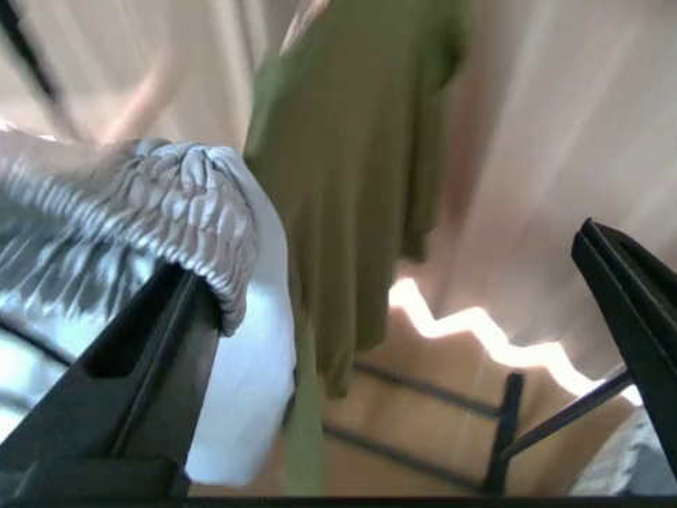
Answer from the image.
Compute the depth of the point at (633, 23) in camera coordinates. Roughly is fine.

About 17 in.

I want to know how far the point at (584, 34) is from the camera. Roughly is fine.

About 18 in.

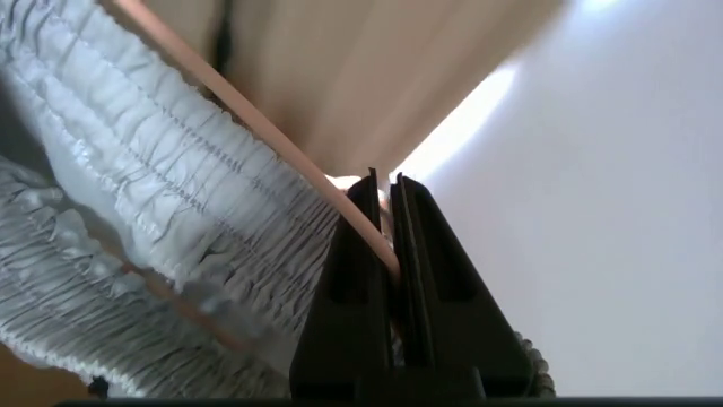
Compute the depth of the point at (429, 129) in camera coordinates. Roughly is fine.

About 46 in.

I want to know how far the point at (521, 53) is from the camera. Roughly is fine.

About 34 in.

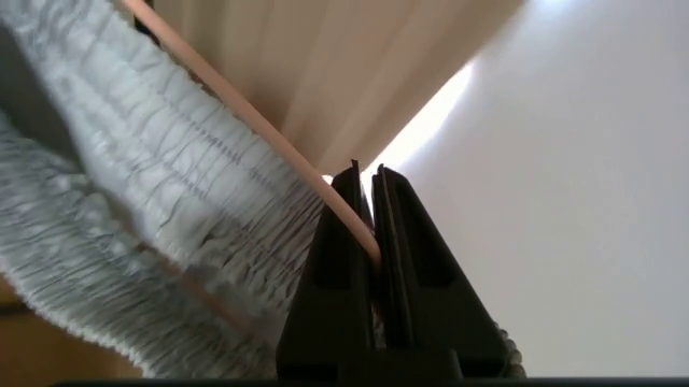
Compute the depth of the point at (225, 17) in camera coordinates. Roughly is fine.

About 26 in.

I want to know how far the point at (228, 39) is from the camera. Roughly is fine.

About 28 in.

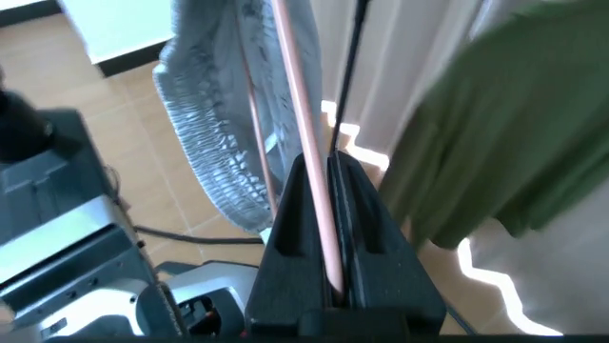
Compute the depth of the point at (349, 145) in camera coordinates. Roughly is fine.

About 49 in.

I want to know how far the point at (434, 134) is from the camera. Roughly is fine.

About 17 in.

